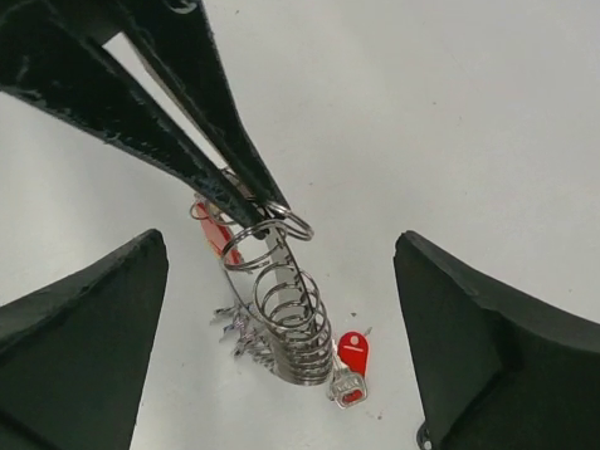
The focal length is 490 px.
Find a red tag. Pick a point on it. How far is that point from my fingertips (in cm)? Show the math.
Where the fingertips would meet: pixel (281, 241), depth ≈ 14.9 cm
Red tag: pixel (352, 346), depth ≈ 35.8 cm
Forward = object depth - fingertip depth = 35.8 - 14.9 = 20.9 cm
Right of the fingertips ≈ 5.0 cm
Down from the fingertips ≈ 10.2 cm
Distance = √(forward² + right² + down²) = √(20.9² + 5.0² + 10.2²) = 23.8 cm
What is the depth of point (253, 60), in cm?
45.6
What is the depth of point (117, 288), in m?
0.105
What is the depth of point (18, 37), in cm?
8.3
